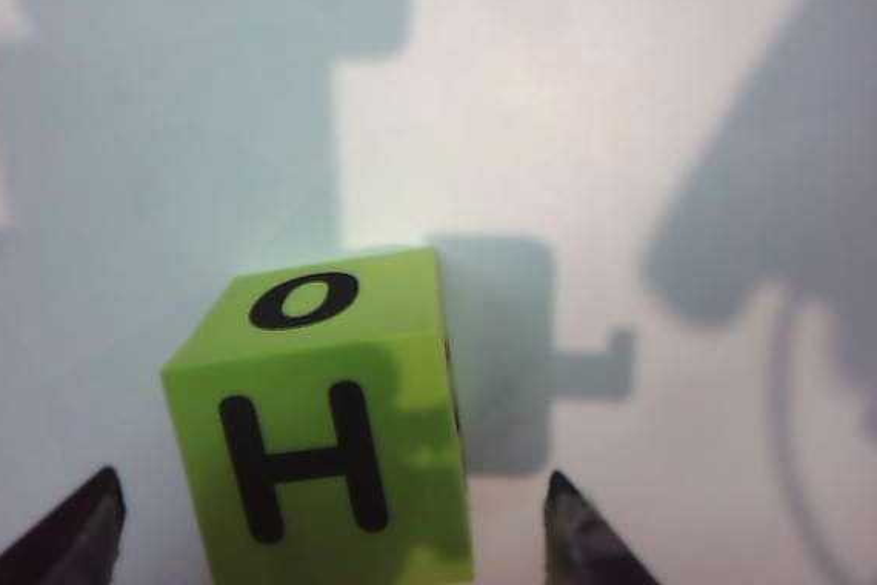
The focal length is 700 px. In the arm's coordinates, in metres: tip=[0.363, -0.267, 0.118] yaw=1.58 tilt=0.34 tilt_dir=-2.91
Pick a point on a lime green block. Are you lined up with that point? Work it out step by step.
Lime green block: at (311, 393)
Spot straight below the gripper: (355, 413)
Offset right in the picture ~ -0.007 m
Offset up in the picture ~ 0.003 m
Picture right, in the arm's axes = (cos(yaw), sin(yaw)) = (cos(1.58), sin(1.58)) = (-0.009, 1.000)
Picture up, in the arm's axes = (-sin(yaw), cos(yaw)) = (-1.000, -0.009)
Move = offset right * picture right + offset up * picture up = -0.007 * (-0.009, 1.000) + 0.003 * (-1.000, -0.009) = (-0.003, -0.007) m
Goal = tip + move = (0.363, -0.267) + (-0.003, -0.007) = (0.360, -0.274) m
Length of the move = sqrt((-0.003)**2 + (-0.007)**2) = 0.008 m
Lined up (within 0.02 m)? 0.008 < 0.02, so yes
